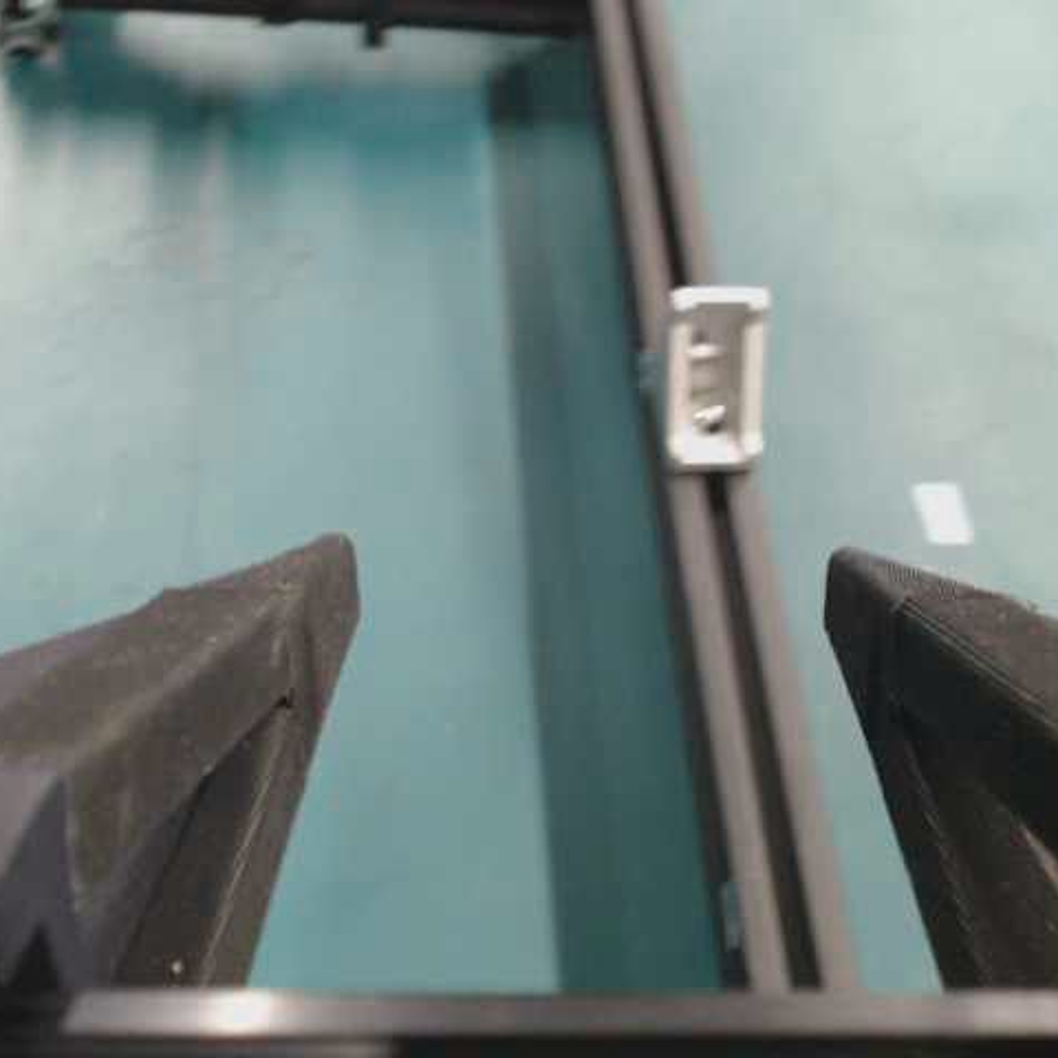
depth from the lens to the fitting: 12.1in
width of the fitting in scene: 0.8in
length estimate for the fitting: 1.5in
